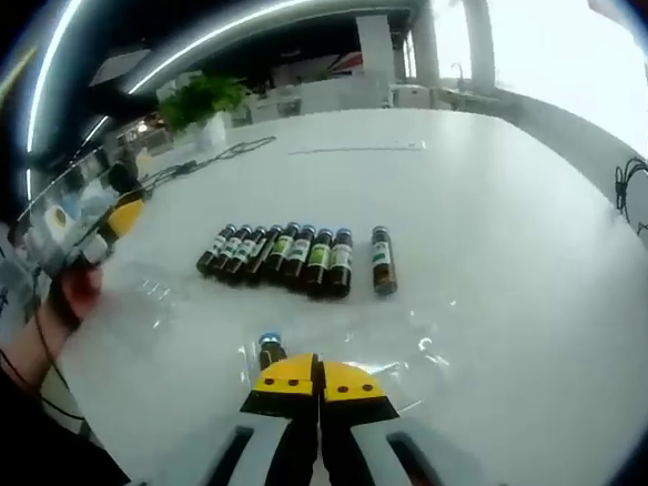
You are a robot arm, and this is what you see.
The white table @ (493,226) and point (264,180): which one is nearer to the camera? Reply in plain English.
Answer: Out of the white table @ (493,226) and point (264,180), closest to the camera is the white table @ (493,226).
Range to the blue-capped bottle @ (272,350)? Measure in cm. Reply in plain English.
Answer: Seen from the camera, the blue-capped bottle @ (272,350) lies at a depth of 13.7 cm.
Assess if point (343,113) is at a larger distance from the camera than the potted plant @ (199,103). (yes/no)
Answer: Yes.
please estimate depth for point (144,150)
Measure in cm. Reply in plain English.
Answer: Point (144,150) sits 121.8 cm from the camera.
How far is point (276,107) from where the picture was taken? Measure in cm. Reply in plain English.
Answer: In camera coordinates, point (276,107) has a depth of 395.6 cm.
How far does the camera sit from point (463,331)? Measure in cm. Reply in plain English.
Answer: Point (463,331) lies at roughly 13.3 cm from the camera.
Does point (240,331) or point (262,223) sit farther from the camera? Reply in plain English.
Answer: Of point (240,331) and point (262,223), the camera is farther from point (262,223).
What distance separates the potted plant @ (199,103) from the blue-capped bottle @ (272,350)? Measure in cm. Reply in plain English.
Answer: From the potted plant @ (199,103) to the blue-capped bottle @ (272,350) it is 88.4 cm.
